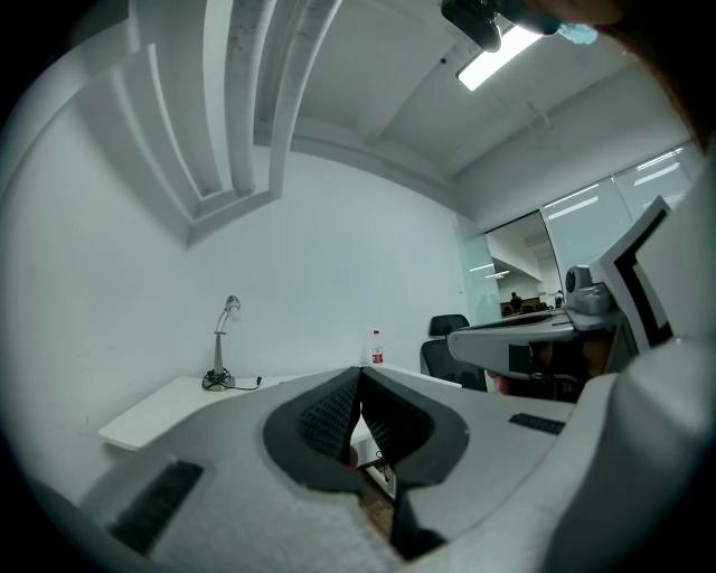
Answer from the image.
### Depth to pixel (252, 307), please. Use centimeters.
83.5 centimeters

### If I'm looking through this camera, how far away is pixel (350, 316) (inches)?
42.4 inches

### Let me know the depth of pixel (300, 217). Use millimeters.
1057 millimeters

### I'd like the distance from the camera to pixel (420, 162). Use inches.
85.7 inches

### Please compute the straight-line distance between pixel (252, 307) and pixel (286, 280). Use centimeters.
24.8 centimeters

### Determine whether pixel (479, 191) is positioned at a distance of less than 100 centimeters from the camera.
no

